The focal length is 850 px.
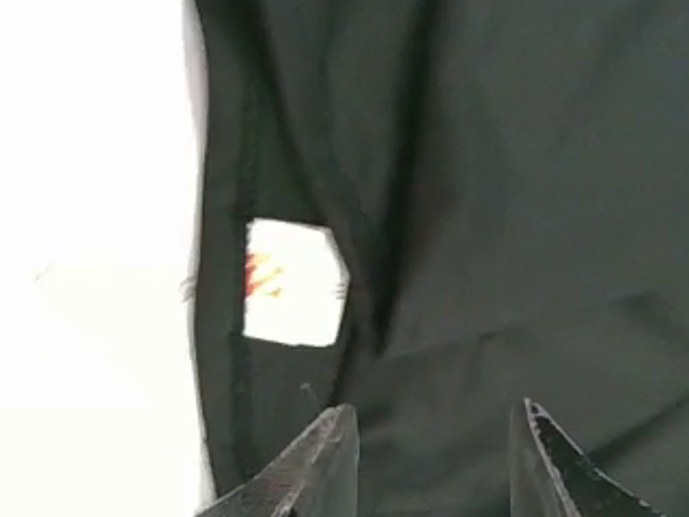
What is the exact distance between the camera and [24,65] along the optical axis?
193 millimetres

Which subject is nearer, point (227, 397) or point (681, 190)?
point (227, 397)

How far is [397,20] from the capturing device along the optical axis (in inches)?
8.20

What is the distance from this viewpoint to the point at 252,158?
0.207 metres

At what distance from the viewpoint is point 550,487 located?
10.1 cm

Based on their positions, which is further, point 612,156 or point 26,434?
point 612,156

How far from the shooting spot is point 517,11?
21.8 centimetres

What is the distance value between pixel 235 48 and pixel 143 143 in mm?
31

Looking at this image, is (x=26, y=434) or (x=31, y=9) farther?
(x=26, y=434)

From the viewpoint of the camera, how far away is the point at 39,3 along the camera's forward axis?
7.51 inches

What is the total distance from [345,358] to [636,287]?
8.7cm

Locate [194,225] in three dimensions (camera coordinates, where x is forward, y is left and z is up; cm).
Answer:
(21.1, 3.6, 0.8)

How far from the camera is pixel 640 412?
263 millimetres

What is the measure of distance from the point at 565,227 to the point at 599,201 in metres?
0.013

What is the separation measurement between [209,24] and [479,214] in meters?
0.081

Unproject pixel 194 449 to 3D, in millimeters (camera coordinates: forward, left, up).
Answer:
(225, 39, -50)

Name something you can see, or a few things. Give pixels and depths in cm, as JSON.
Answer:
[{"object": "white neck label", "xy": [293, 281], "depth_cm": 21.8}]

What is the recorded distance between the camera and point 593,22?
0.737ft
